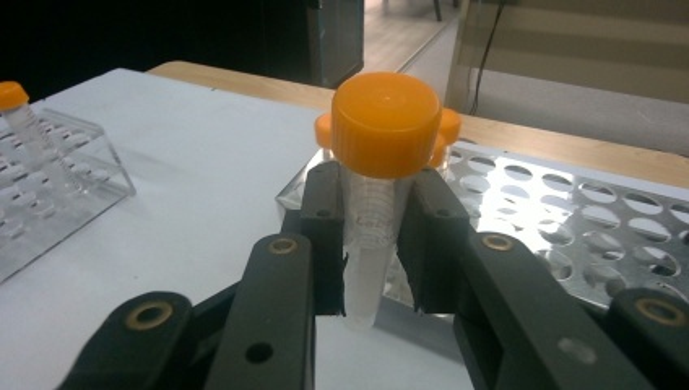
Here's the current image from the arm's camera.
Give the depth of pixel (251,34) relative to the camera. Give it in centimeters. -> 138.0 cm
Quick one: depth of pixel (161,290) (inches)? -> 10.0 in
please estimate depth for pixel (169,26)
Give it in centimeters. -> 121.2 cm
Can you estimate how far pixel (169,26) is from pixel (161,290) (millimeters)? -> 1249 mm
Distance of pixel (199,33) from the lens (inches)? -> 50.9 in
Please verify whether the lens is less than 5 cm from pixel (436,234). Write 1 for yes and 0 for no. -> 0
